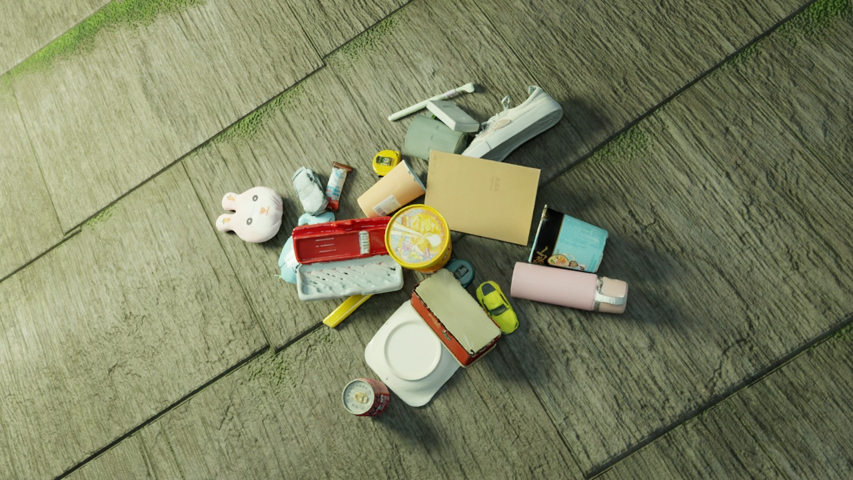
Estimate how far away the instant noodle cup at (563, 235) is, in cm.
109.5
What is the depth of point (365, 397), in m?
1.068
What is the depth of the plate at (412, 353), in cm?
113.5
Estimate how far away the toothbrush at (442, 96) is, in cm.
127.2
